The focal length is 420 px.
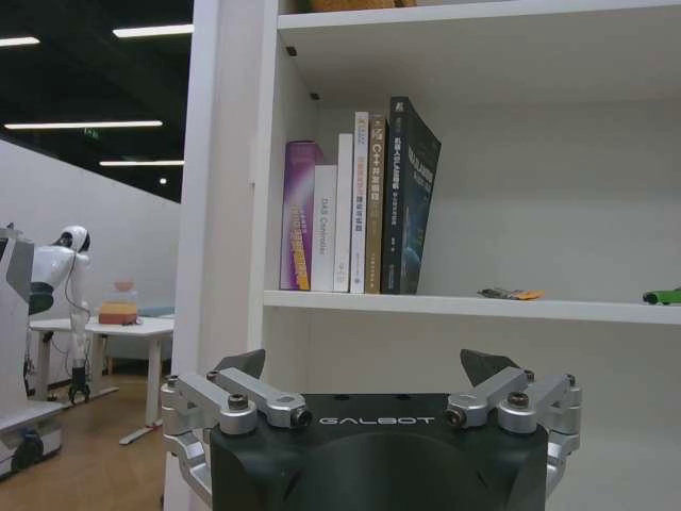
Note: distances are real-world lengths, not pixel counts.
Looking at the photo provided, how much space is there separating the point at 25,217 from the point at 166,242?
5.871 ft

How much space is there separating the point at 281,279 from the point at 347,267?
0.093 meters

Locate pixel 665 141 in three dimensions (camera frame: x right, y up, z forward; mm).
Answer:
(511, 189, 656)

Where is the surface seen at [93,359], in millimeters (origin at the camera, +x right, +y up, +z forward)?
(-2064, -815, 3458)

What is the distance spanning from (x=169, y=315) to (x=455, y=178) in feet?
13.233

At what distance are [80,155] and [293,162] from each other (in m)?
6.727

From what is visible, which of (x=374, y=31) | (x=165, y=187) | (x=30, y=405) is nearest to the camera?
(x=374, y=31)

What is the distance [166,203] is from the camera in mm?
5328

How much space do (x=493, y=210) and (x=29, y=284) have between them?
2.549 meters

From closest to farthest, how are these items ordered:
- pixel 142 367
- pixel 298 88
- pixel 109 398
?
pixel 298 88
pixel 109 398
pixel 142 367

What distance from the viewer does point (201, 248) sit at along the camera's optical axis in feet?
2.558

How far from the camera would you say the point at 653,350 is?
64.8 cm

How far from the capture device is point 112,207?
4.529m

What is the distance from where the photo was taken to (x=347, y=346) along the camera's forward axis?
0.724 meters

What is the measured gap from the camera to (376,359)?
2.348 feet

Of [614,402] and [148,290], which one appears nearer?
[614,402]

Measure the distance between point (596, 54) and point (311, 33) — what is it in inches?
14.66

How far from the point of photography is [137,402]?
3.436 metres

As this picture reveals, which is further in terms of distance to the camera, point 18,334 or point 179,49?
point 179,49

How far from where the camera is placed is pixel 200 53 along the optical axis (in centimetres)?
80.5

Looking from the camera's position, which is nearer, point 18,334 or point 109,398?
point 18,334

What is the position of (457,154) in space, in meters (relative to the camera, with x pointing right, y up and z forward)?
(0.195, 0.180, 0.708)

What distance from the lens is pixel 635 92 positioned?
0.634m
